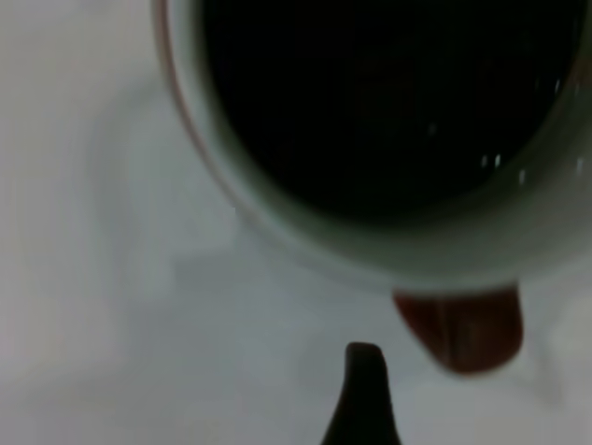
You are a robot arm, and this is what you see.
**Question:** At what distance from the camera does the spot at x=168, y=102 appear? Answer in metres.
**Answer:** 0.175 metres

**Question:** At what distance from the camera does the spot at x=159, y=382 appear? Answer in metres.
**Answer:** 0.207 metres

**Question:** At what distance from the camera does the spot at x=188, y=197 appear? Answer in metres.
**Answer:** 0.186 metres

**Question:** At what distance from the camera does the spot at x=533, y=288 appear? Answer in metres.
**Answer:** 0.218 metres

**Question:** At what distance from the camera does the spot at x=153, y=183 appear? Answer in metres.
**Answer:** 0.183 metres

